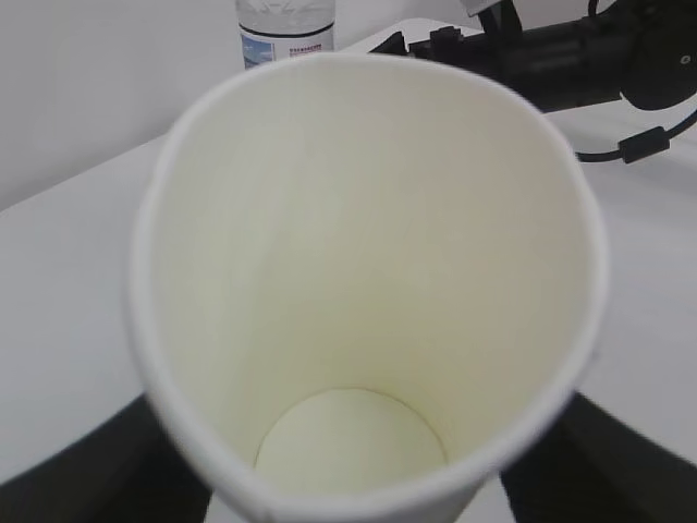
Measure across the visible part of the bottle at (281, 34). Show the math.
True size ≈ 6.4 cm
Edge pixels: (240, 34), (333, 34)
Size in pixels = 333 - 240 = 93 px
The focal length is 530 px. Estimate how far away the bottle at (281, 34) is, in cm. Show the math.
Depth = focal length × true size / size in pixels = 530 × 6.4 / 93 = 36.5 cm
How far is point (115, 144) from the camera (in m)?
0.508
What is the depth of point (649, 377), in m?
0.298
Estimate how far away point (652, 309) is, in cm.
33.7
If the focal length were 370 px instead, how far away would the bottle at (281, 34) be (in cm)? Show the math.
Depth = focal length × true size / size in pixels = 370 × 6.4 / 93 = 25.5 cm
